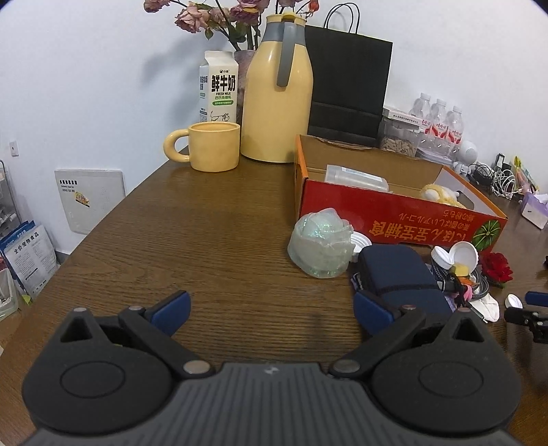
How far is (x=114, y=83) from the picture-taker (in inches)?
25.08

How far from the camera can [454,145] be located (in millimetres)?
615

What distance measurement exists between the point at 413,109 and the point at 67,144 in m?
1.269

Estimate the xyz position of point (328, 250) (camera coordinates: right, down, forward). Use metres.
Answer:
(0.048, 0.019, 0.216)

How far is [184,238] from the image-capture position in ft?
0.905

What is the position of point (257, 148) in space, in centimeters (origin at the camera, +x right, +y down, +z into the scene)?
(-3.0, -16.1, 49.1)

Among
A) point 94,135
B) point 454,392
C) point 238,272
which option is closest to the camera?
point 454,392

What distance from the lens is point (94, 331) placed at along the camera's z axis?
68mm

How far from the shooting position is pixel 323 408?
0.147ft

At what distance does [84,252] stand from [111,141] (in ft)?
2.363

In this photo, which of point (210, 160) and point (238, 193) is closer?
point (238, 193)

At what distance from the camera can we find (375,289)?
0.637ft

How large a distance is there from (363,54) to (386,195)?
450 mm

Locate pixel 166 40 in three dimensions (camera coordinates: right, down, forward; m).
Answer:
(-0.318, -0.568, 0.567)

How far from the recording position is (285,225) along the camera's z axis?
0.317 metres

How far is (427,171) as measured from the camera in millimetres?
461

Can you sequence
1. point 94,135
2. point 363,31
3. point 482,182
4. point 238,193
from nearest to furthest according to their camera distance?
point 238,193
point 363,31
point 482,182
point 94,135

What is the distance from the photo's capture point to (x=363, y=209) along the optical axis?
0.894 ft

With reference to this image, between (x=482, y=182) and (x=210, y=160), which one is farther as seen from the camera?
(x=482, y=182)

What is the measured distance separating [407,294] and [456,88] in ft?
2.582

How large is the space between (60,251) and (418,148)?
171.8 cm

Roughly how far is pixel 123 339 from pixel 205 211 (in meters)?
0.257

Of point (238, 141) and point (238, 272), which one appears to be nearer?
point (238, 272)
